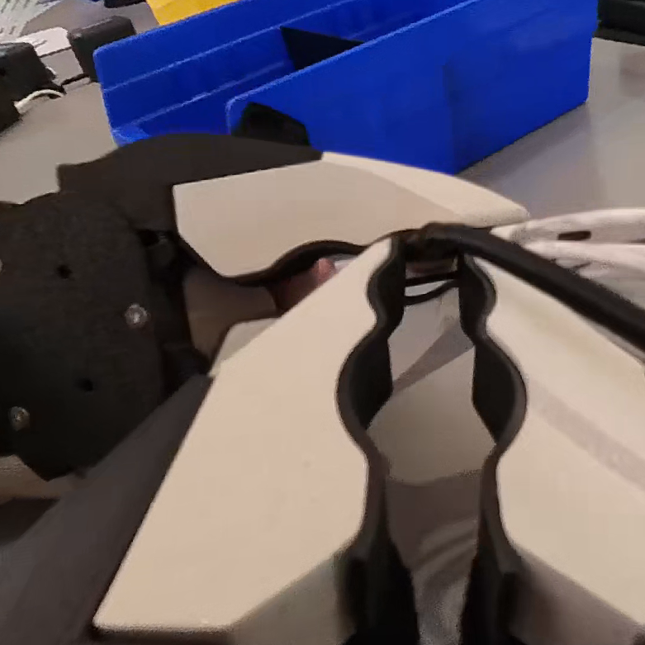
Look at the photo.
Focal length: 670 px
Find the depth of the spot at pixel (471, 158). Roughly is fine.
0.43m

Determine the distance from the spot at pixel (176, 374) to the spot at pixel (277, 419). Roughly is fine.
0.10m

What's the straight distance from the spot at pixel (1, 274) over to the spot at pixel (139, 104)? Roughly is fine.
0.35m

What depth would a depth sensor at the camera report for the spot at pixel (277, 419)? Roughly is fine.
0.09m

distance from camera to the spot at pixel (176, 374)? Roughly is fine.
0.19m

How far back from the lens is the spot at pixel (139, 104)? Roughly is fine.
0.50m

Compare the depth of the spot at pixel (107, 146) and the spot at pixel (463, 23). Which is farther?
the spot at pixel (107, 146)

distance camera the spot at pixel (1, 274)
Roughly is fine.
0.19m

